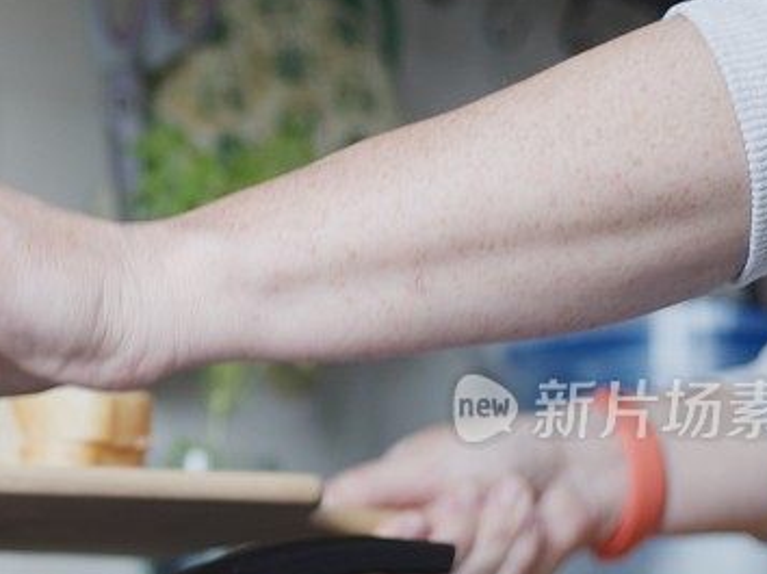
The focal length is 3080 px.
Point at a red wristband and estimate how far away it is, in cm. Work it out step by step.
Position in the image: (635, 481)
Opposite edges: (635, 412), (635, 546)
Span in pixels = 546 - 412 = 134 px
Physical span ≈ 6.6 cm
Distance = focal length × physical span / span in pixels = 3080 × 6.6 / 134 = 151.7 cm
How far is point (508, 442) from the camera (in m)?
1.527
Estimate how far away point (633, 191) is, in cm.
96.2
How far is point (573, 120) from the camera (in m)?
0.963
